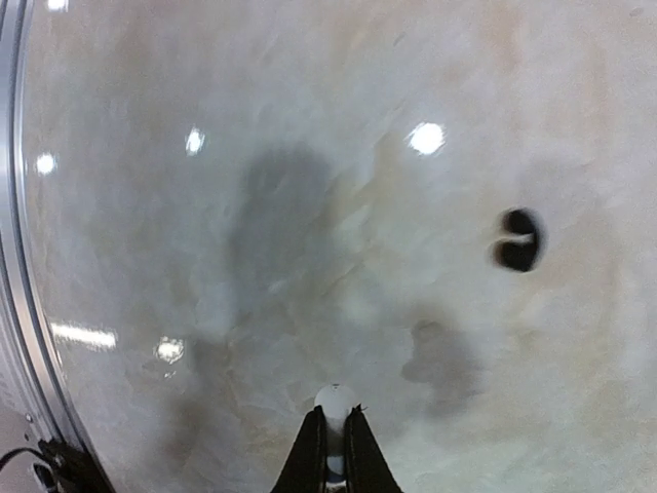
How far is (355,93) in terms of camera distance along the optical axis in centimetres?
13.6

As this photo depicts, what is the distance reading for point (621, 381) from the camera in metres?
0.153

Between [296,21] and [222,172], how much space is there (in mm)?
75

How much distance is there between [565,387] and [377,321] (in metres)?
0.121

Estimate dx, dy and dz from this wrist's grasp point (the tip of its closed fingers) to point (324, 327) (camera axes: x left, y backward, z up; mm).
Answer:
(4, -66, 15)

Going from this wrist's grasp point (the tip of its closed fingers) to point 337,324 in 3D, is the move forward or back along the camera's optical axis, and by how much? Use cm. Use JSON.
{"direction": "forward", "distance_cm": 6.5}

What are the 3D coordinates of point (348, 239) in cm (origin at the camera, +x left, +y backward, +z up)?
(-0.8, -15.0, 0.2)

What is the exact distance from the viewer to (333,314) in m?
0.158

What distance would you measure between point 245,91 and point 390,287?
10.7cm

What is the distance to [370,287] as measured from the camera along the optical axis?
15.3 cm

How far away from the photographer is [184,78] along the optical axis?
14.0 cm

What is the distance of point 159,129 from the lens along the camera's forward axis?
14.6 centimetres

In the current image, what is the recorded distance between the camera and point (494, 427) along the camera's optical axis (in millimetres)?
166

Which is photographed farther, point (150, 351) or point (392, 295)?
point (150, 351)

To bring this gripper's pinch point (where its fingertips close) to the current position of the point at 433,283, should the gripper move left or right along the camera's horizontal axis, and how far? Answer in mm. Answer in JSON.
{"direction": "right", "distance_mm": 45}

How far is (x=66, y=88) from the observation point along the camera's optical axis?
145 mm

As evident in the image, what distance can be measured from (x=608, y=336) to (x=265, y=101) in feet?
0.704

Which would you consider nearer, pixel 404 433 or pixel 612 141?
pixel 612 141

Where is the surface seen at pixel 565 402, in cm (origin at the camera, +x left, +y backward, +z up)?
(-13.7, -15.9, -9.2)

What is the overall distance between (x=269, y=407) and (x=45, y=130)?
206mm

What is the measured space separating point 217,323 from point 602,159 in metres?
0.205

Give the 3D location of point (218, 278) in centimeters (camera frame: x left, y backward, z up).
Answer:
(5.3, -15.9, -1.6)

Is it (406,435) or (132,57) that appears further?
(406,435)

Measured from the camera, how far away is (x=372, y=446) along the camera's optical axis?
0.071 meters

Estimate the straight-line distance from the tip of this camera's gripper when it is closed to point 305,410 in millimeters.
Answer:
87
